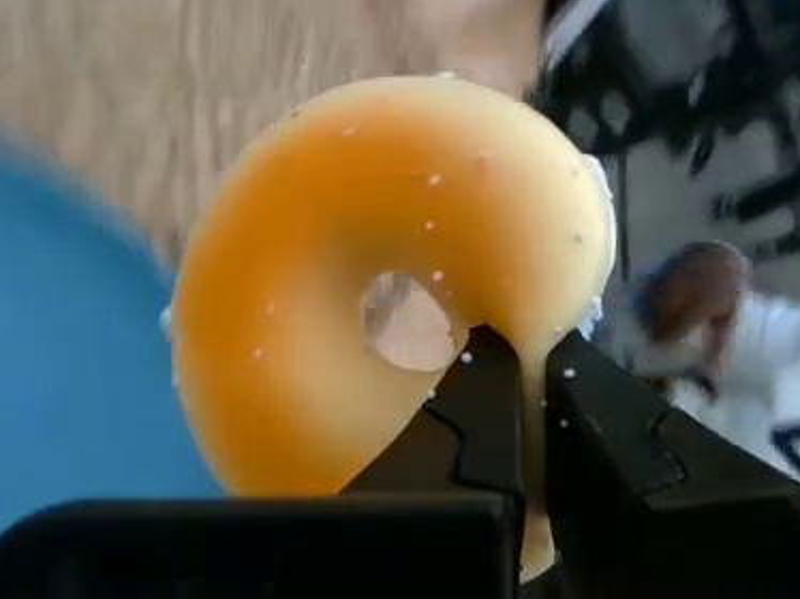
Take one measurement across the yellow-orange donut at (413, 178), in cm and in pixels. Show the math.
Actual span ≈ 6.8 cm
Edges: (176, 297), (606, 272)
Span in the image = √((606 − 176)² + (297 − 272)²) = 431 px
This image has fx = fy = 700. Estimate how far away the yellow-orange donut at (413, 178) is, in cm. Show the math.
Depth = focal length × actual span ÷ span in the image = 700 × 6.8 ÷ 431 = 11.0 cm
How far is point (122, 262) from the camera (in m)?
0.215
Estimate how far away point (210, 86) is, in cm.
29.5
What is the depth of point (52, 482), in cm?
18.8
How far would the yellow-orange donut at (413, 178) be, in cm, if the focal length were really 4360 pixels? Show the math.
Depth = focal length × actual span ÷ span in the image = 4360 × 6.8 ÷ 431 = 68.8 cm
